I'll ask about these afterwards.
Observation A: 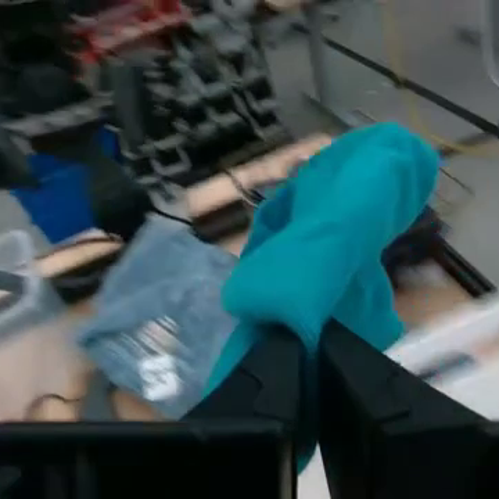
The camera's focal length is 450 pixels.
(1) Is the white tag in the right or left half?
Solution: left
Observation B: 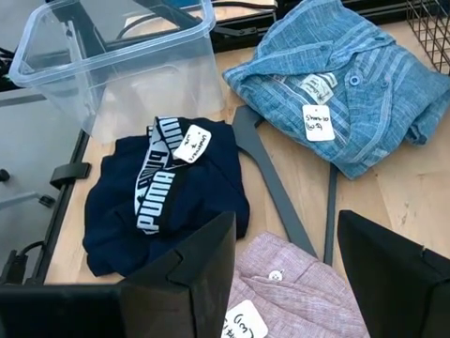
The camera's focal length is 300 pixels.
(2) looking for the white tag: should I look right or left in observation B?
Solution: right
